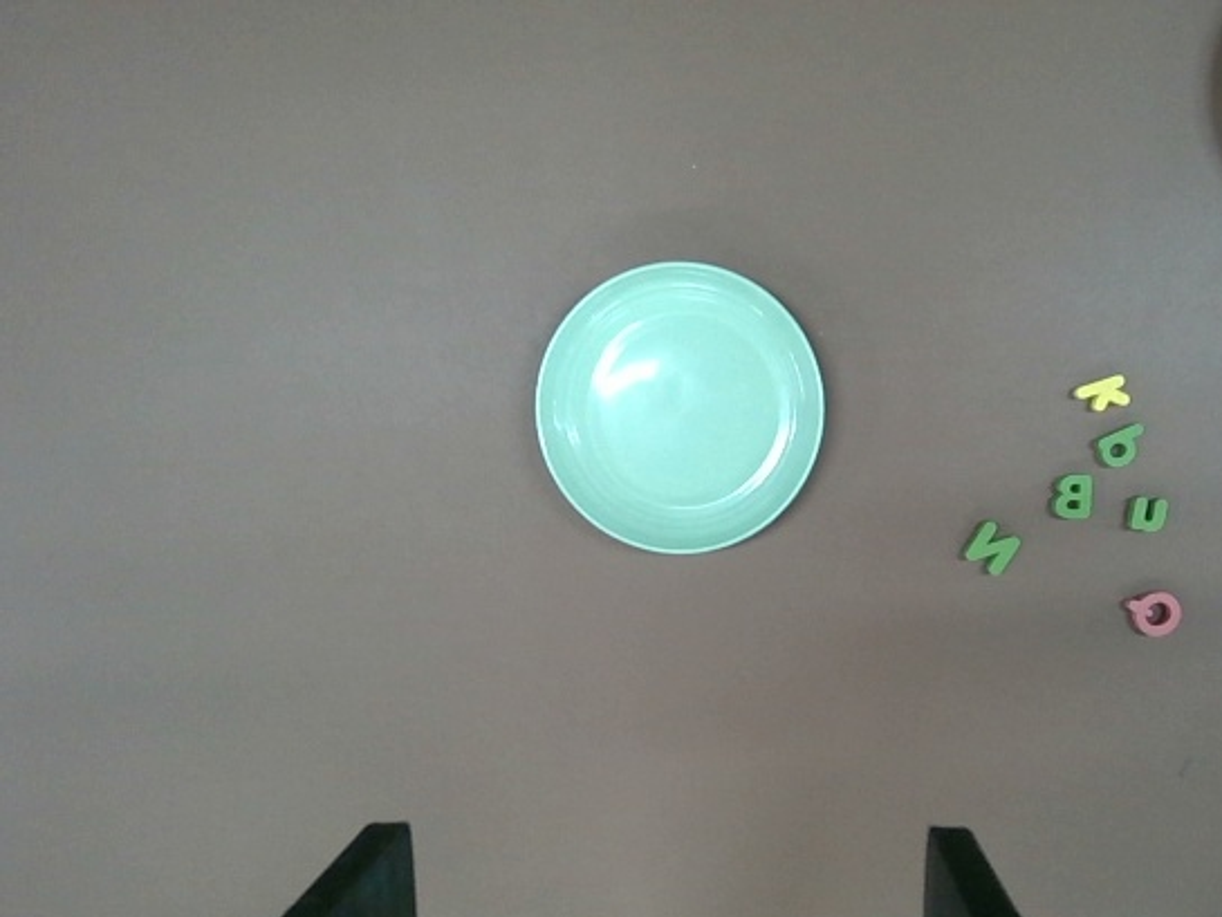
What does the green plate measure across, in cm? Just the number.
20
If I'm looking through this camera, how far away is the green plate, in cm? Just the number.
62
